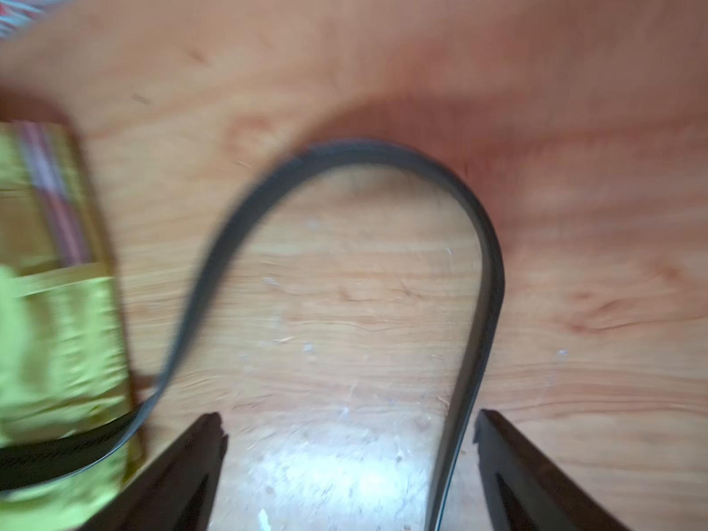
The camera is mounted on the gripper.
pixel (202, 503) z-depth - 8.5 centimetres
less depth (pixel (67, 145) vs pixel (40, 419)) - pixel (40, 419)
pixel (123, 380) observed depth - 24.6 centimetres
